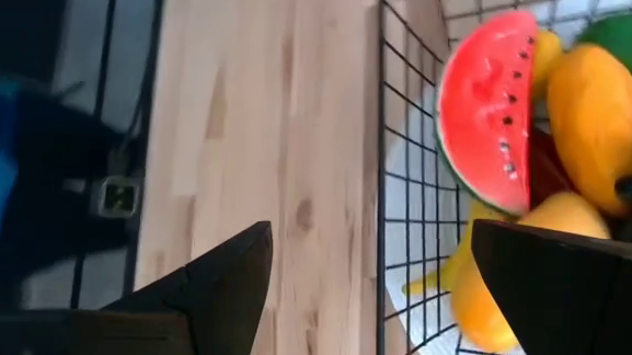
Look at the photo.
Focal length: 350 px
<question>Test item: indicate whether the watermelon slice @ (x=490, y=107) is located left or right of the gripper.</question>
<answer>Looks like right.</answer>
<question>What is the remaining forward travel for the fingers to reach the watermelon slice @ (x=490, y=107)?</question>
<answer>14.6 cm forward.</answer>
